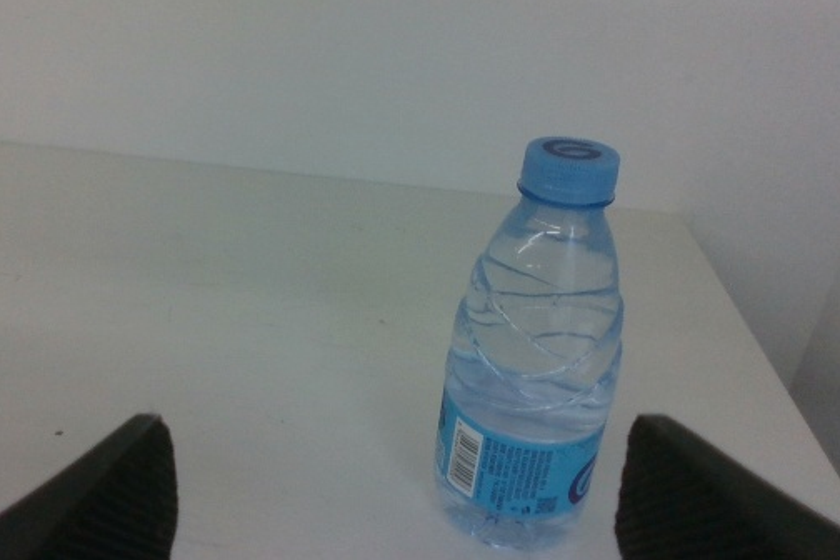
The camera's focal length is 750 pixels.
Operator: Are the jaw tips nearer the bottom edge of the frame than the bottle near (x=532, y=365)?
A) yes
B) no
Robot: A
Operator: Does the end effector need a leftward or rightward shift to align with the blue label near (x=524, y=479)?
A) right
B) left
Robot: A
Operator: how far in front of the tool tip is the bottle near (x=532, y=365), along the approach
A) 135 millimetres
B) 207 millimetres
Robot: A
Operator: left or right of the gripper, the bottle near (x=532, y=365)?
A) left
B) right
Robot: B
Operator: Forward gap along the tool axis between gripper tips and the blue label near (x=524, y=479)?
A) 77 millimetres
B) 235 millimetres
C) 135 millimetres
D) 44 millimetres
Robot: C
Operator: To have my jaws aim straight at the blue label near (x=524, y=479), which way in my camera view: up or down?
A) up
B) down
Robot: B
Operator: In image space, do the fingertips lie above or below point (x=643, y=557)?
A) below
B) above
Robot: B
